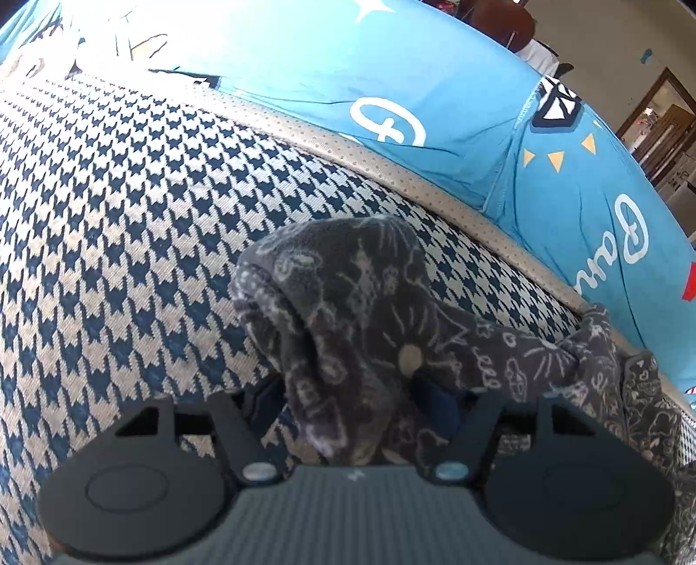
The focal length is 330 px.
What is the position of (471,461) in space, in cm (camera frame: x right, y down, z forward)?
(2.7, 3.9, 5.9)

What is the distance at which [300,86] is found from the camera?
283mm

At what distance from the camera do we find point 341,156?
0.937ft

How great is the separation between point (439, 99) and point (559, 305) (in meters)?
0.240

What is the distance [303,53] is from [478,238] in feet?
0.829

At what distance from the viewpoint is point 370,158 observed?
0.291 m

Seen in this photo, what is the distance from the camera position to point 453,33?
9.04 inches

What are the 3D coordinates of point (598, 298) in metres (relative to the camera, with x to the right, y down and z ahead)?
(0.304, 0.015, 0.310)

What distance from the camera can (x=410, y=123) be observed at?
0.916 feet

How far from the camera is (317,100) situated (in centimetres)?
28.7

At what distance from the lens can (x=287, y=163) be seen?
26.2cm

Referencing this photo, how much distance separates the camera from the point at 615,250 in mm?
279

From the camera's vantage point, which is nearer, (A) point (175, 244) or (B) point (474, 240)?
(A) point (175, 244)

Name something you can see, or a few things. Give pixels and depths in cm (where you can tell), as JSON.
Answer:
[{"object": "houndstooth cushion", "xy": [108, 216], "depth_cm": 17.7}, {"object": "blue sheet", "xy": [392, 64], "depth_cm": 25.6}, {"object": "doorway", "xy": [666, 120]}]

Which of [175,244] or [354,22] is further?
[354,22]

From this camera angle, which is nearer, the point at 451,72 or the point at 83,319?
the point at 83,319

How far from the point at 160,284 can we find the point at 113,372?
60mm

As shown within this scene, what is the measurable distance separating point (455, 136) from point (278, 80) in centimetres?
18.6
